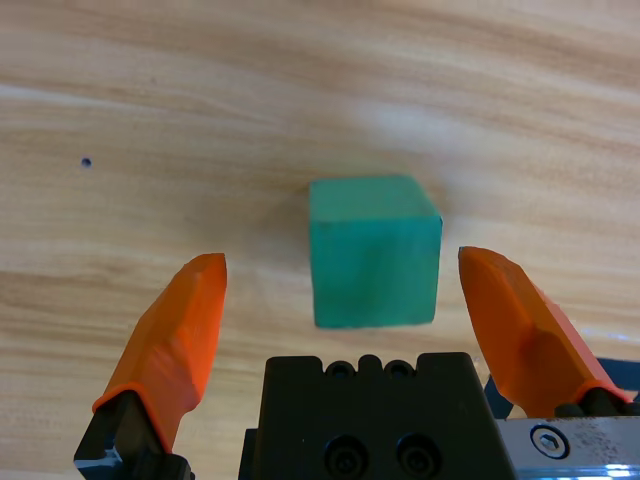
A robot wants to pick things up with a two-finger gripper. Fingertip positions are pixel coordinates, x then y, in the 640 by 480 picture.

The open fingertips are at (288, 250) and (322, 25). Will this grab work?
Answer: No

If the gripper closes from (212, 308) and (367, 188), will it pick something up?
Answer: No

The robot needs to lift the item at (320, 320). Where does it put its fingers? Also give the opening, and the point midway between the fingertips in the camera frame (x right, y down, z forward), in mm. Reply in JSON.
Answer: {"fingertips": [[282, 238], [444, 233]], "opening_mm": 62, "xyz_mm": [17, -3, 150]}

